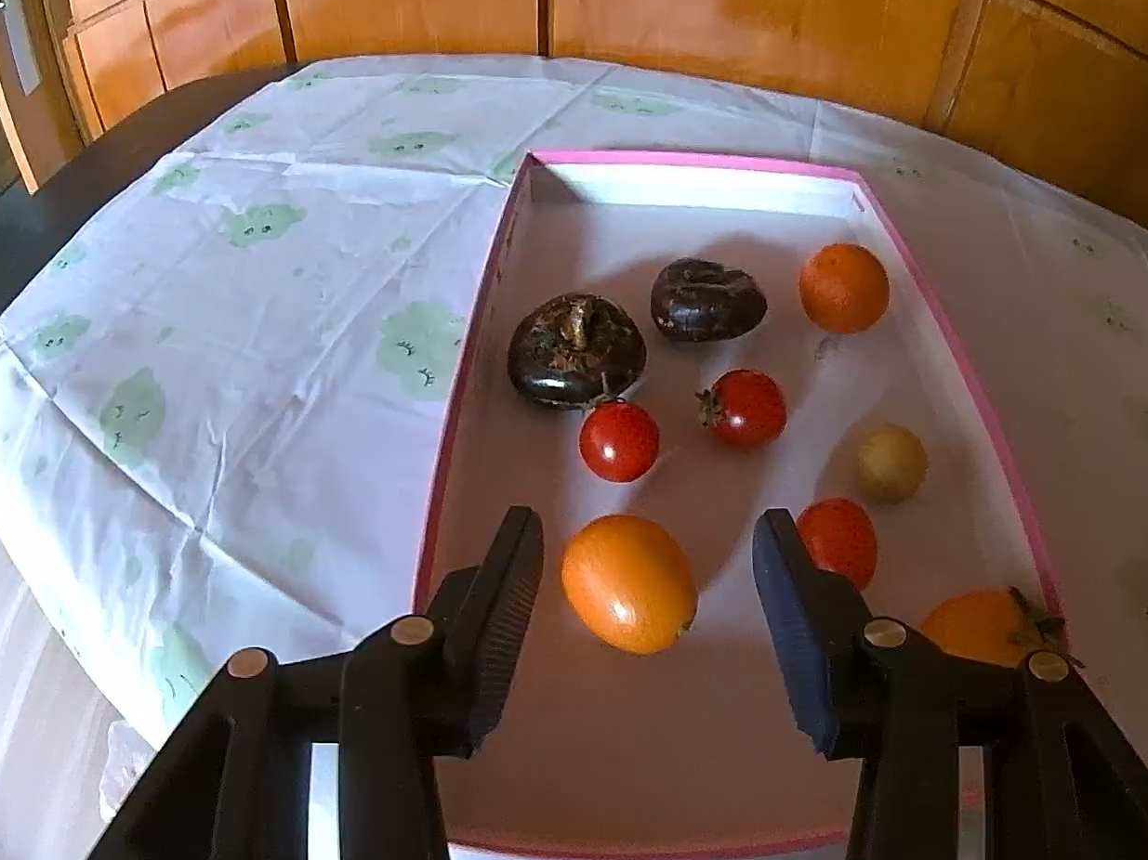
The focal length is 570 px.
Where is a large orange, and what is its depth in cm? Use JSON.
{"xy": [843, 282], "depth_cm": 22.0}
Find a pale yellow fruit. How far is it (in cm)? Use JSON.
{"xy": [890, 459], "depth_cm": 17.7}
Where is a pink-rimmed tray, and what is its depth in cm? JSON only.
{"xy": [678, 752], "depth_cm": 13.1}
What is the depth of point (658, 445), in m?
0.182
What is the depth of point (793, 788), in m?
0.123
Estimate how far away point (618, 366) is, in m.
0.196
